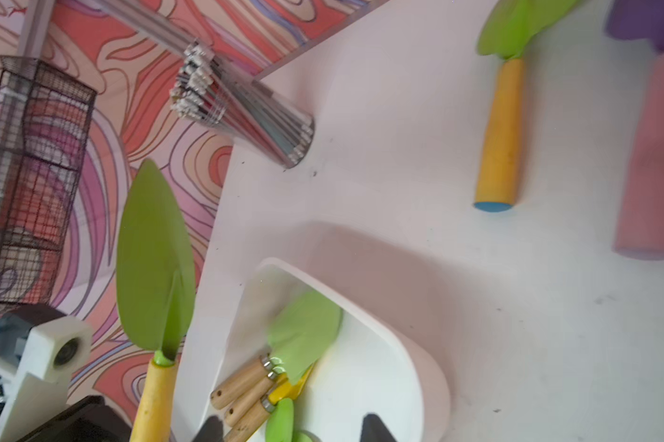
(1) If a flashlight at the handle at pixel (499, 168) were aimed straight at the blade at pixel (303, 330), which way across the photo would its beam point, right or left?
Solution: left
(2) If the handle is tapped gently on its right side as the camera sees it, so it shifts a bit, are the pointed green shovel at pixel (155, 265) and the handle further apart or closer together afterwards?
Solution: closer together
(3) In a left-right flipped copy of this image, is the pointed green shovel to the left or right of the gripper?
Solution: right
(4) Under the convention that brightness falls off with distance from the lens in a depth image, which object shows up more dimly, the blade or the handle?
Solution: the blade
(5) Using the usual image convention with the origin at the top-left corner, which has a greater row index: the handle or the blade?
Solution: the blade
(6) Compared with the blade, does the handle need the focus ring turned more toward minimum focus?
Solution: yes
